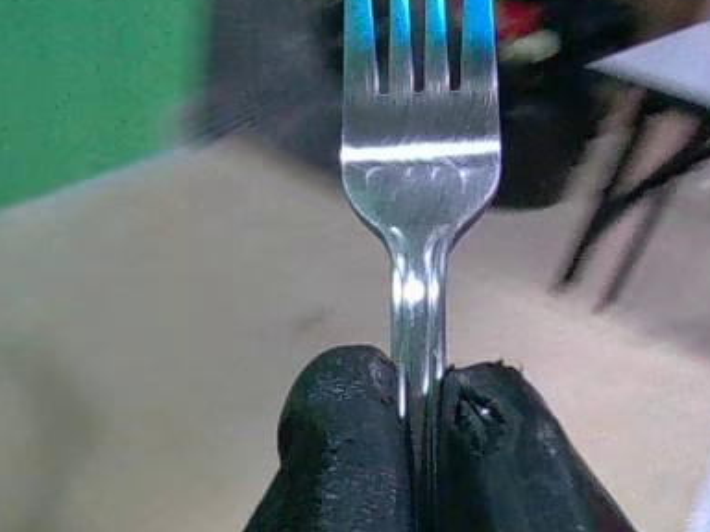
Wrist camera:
How far into the scene is the fork at (420, 126), counting from the camera? -> 12.4 cm.
How far into the scene is the spot at pixel (61, 241), counting from the camera? -> 38.6 cm.
How far into the scene is the spot at pixel (124, 398), counting from the camera? -> 29.9 cm.
How far into the scene is the spot at pixel (679, 368), counting from the camera? -> 37.2 cm.
How far into the scene is the spot at pixel (159, 253), counting from the camera? -> 39.3 cm.
How far into the scene is the spot at pixel (163, 475), counting from the camera? -> 26.8 cm.
Camera distance of the spot at pixel (65, 213)? -> 40.7 cm.
dist the spot at pixel (159, 253) to the fork at (420, 126)? -> 29.2 cm.
